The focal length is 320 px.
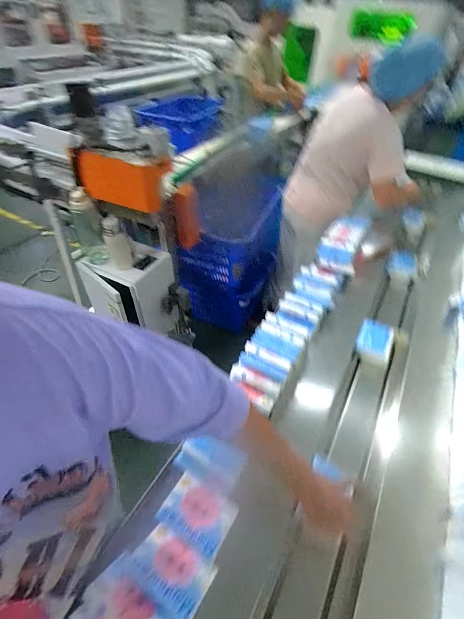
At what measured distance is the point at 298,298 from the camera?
0.946 meters

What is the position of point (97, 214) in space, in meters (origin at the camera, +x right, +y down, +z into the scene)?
(-0.486, -0.341, 1.144)

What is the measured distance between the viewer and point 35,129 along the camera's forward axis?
120.0 centimetres

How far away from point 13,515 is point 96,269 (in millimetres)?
1066

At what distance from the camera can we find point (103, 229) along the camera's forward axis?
1.186 meters

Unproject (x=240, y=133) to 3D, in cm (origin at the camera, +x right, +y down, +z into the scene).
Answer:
(5.0, -103.4, 187.0)

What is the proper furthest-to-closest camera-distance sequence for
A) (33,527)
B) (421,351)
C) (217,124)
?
(217,124)
(421,351)
(33,527)

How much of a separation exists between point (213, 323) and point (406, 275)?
3.467ft

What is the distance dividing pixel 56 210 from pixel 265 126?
123.4cm

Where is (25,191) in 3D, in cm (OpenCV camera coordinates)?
(-84.3, -48.1, 129.4)

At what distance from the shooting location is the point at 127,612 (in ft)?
1.352

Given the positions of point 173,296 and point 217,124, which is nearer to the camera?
point 173,296

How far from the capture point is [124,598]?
16.58 inches

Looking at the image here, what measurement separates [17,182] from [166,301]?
0.765 m

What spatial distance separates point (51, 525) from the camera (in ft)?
0.955

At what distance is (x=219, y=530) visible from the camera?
0.521 m

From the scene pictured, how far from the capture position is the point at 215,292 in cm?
176.2

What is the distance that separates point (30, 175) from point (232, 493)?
1.328 m

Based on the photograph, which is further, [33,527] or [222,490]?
[222,490]

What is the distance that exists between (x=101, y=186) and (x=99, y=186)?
0.010 m

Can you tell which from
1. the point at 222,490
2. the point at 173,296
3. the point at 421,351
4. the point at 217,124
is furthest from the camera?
the point at 217,124

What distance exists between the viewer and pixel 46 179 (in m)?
1.202

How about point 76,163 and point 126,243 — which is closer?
point 76,163
